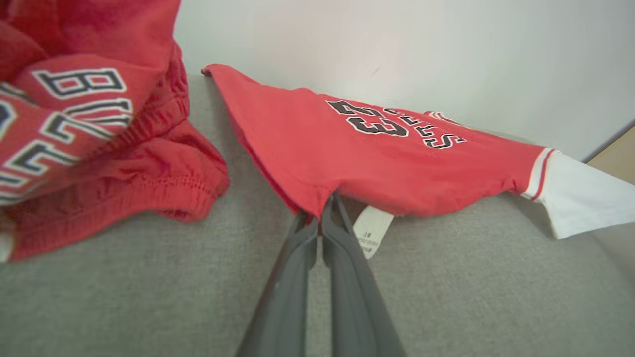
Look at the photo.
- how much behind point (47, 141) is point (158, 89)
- 4.8 centimeters.
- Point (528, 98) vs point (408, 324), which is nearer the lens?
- Point (408, 324).
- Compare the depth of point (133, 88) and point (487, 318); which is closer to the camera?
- Point (133, 88).
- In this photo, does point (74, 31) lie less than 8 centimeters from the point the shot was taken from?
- Nope.
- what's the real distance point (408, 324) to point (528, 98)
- 82.2 centimeters.
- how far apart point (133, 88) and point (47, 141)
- 3.2 centimeters.
